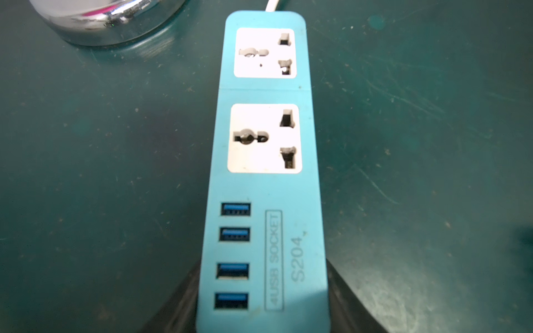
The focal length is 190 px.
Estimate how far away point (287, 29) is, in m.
0.11
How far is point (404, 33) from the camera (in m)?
0.14
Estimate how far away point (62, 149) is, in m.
0.13
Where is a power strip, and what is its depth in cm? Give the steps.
Position in the image: (265, 187)
Endpoints: (210, 171), (318, 171)
Size in pixels = 318 - 210 = 108 px
Physical size ~ 4.8 cm
Distance = focal length * physical size / size in pixels = 190 * 4.8 / 108 = 8.4 cm
